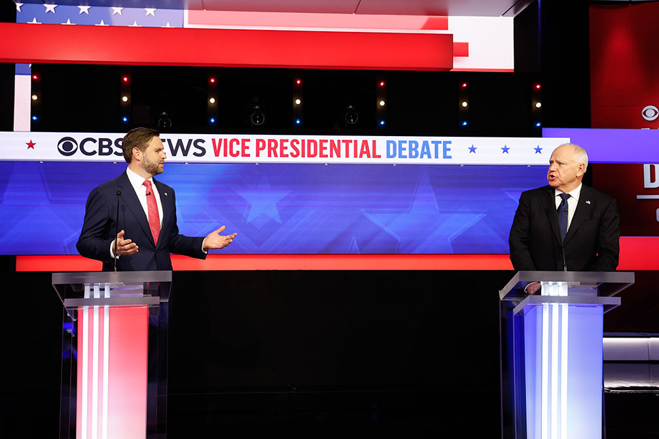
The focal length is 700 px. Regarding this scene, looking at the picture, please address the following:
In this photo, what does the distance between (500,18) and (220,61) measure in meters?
2.29

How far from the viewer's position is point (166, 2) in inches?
205

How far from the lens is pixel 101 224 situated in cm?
285

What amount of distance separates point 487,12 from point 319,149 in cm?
180

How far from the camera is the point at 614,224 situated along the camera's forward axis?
10.3 feet

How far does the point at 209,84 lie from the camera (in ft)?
16.5

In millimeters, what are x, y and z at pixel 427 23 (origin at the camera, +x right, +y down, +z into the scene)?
(788, -1576, 5609)

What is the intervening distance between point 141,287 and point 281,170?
2.87 metres

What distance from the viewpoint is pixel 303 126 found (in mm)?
5109

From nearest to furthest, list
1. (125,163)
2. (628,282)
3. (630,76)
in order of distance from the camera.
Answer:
(628,282), (125,163), (630,76)

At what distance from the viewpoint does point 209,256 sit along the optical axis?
16.5 ft

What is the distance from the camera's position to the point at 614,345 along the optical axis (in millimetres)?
5496

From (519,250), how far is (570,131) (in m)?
2.50

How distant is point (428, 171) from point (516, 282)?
2933 millimetres

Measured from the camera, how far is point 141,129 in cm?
306

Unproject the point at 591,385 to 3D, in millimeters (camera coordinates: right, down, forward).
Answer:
(840, 530, 2236)

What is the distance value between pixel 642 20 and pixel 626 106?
0.77 metres

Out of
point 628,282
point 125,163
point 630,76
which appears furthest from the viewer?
point 630,76

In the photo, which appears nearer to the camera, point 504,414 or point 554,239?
point 504,414

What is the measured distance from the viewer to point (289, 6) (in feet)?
17.3

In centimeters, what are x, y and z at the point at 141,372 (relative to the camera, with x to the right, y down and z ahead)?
(-61, 49, 225)

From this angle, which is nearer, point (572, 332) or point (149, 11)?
point (572, 332)

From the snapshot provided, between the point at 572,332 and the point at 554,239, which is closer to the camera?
the point at 572,332
